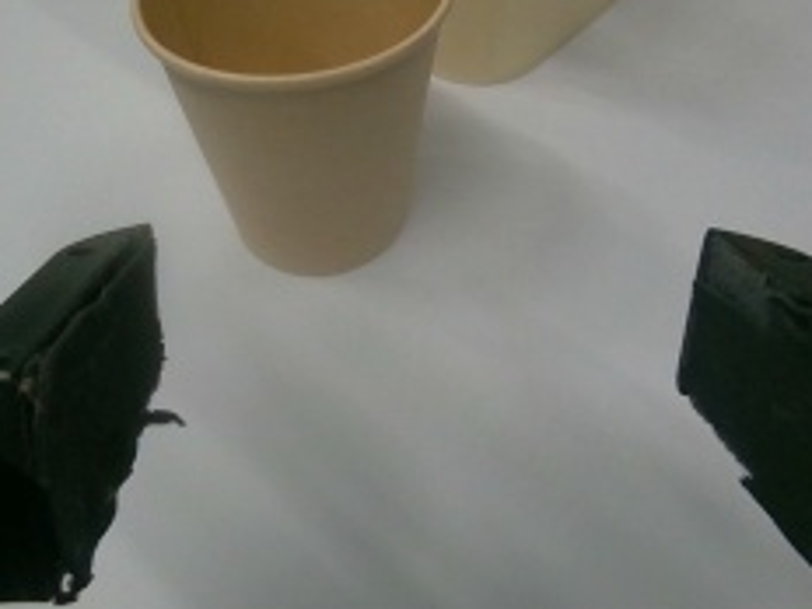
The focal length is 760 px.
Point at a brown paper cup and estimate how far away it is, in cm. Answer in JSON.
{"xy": [292, 1], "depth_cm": 21.7}
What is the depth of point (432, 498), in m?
0.182
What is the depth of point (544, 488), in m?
0.182
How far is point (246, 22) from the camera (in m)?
0.217
